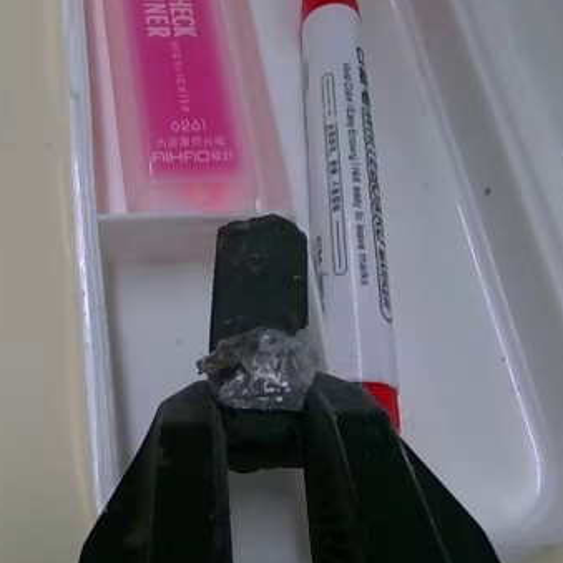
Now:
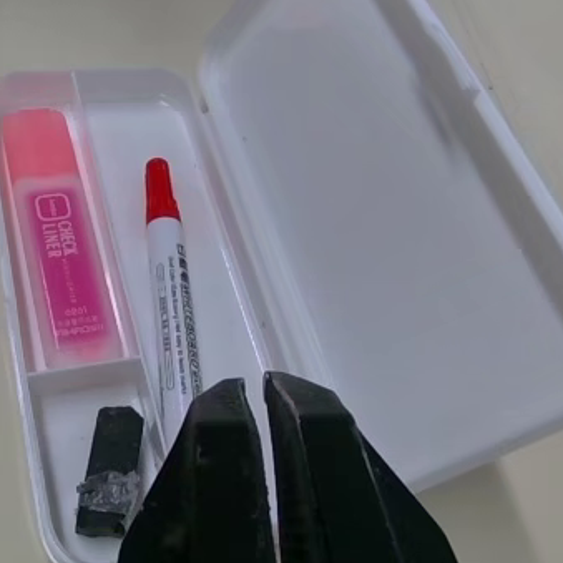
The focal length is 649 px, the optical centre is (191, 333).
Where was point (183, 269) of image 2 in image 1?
[364, 88]
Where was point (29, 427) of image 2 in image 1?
[91, 309]
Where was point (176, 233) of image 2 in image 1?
[354, 32]
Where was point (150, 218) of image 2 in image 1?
[310, 8]
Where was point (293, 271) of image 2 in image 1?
[553, 107]
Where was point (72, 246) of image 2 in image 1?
[188, 24]
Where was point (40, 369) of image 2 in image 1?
[119, 213]
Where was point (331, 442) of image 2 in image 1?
on the gripper
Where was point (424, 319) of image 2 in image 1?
out of view
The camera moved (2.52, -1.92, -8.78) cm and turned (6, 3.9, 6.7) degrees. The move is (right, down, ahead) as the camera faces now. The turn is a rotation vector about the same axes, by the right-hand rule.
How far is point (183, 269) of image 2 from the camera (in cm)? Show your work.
Match in image 1: (364, 88)
Lens distortion: small
Without the rotation = (364, 88) rotated by (-6, -3.9, -6.7) degrees = (288, 151)
Shift in y = 151 - 269 = -118 px
Pixels from centre = 151 - 333 = -182 px
Depth = (focal length · move down - pixels from centre · move ahead) / shift = (649 · (-1.92) - (-182) · (-8.78)) / (-118) = (-1246.08 - 1597.96) / (-118) = -2844.04 / (-118) = 24.1 cm
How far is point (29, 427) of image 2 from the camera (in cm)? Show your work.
Match in image 1: (91, 309)
Lens distortion: small
Without the rotation = (91, 309) rotated by (-6, -3.9, -6.7) degrees = (47, 392)
Shift in y = 392 - 427 = -35 px
Pixels from centre = 392 - 333 = 59 px
Depth = (focal length · move down - pixels from centre · move ahead) / shift = (649 · (-1.92) - 59 · (-8.78)) / (-35) = (-1246.08 - (-518.02)) / (-35) = -728.06 / (-35) = 20.8 cm
